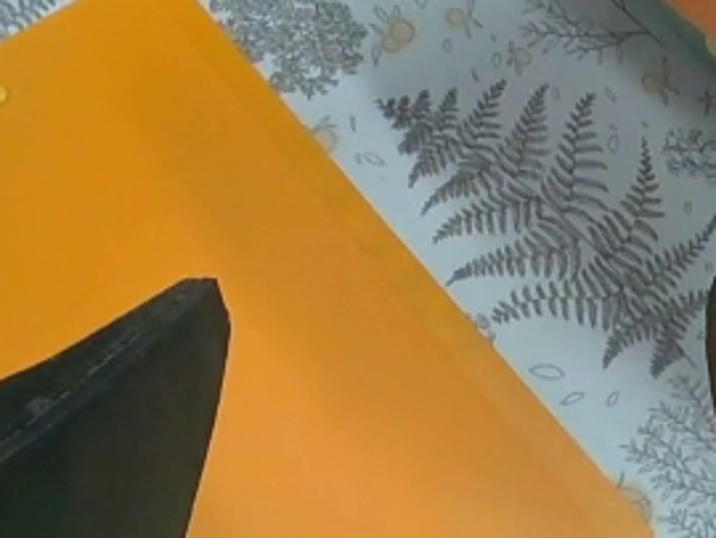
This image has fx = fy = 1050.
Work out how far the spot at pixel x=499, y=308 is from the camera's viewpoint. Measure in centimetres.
It's 39.9 cm away.
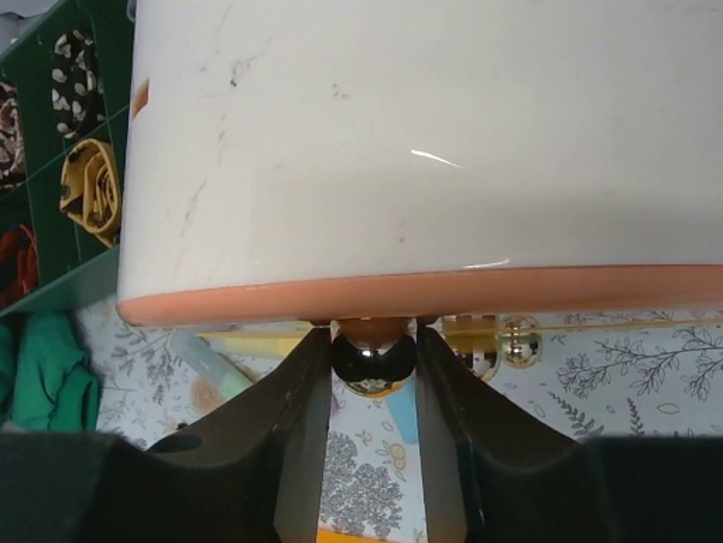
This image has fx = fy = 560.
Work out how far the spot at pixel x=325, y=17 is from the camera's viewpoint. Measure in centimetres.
It's 10.9 cm away.
